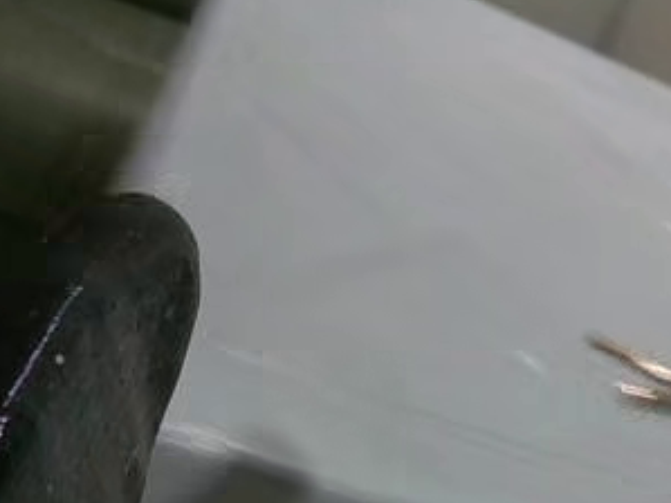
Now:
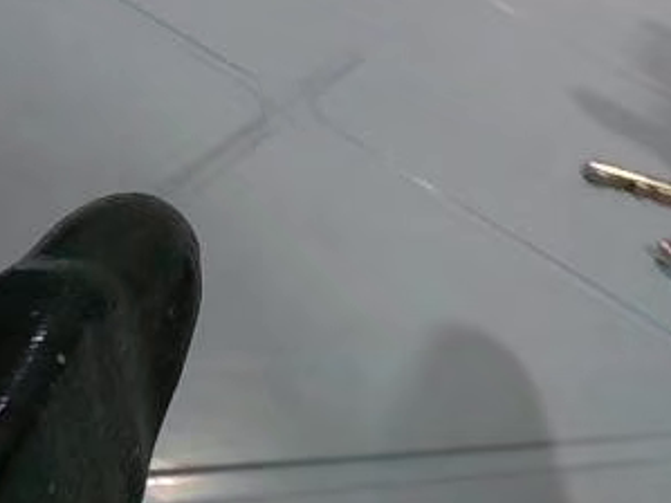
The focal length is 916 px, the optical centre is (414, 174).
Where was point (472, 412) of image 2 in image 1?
[470, 416]
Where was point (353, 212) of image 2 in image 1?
[427, 308]
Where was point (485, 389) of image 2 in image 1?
[481, 410]
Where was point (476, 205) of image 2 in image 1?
[504, 330]
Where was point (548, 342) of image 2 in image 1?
[526, 405]
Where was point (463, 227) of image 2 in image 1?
[492, 337]
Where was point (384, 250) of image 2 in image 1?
[441, 331]
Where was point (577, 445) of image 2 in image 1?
[527, 452]
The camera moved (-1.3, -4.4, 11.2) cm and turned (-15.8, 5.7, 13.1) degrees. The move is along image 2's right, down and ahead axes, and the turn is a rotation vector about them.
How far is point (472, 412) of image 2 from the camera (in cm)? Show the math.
Match in image 1: (470, 416)
Lens distortion: small
With the camera's turn undone = (470, 416) rotated by (15.8, -5.7, -13.1) degrees = (402, 152)
Parallax in y = 152 − 412 = -260 px
Pixels from centre = 152 − 174 = -22 px
Depth = (focal length × move down − pixels from centre × move ahead) ÷ parallax = (916 × (-4.4) − (-22) × 11.2) ÷ (-260) = (-4030.4 − (-246.4)) ÷ (-260) = -3784 ÷ (-260) = 14.6 cm
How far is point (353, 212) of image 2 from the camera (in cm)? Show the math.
Match in image 1: (427, 308)
Lens distortion: small
With the camera's turn undone = (427, 308) rotated by (15.8, -5.7, -13.1) degrees = (337, 60)
Parallax in y = 60 − 212 = -152 px
Pixels from centre = 60 − 174 = -114 px
Depth = (focal length × move down − pixels from centre × move ahead) ÷ parallax = (916 × (-4.4) − (-114) × 11.2) ÷ (-152) = (-4030.4 − (-1276.8)) ÷ (-152) = -2753.6 ÷ (-152) = 18.1 cm
